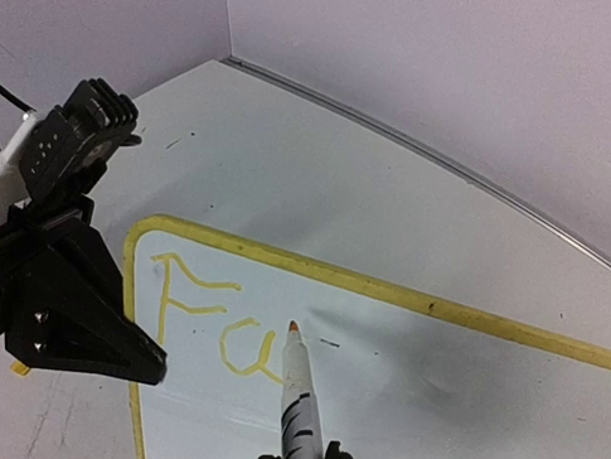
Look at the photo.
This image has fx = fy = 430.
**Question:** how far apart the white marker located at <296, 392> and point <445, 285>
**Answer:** 0.319m

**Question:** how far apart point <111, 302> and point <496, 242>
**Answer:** 0.387m

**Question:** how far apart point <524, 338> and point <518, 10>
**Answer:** 0.391m

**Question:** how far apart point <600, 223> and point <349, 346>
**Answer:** 0.434m

